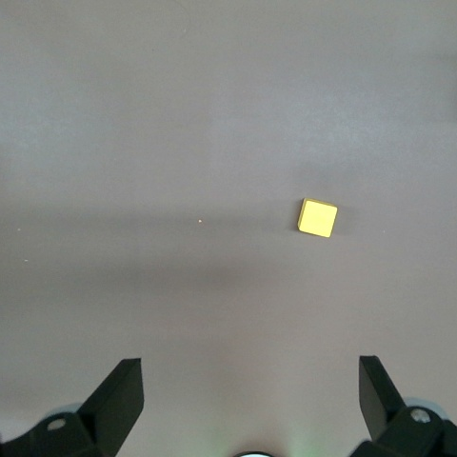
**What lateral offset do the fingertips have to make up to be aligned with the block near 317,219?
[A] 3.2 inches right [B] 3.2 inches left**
[A] 3.2 inches right

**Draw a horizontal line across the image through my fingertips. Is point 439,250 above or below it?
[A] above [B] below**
[A] above

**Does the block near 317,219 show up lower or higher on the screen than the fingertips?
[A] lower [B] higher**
[B] higher

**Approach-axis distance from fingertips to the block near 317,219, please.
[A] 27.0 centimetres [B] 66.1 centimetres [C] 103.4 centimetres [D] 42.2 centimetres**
[D] 42.2 centimetres

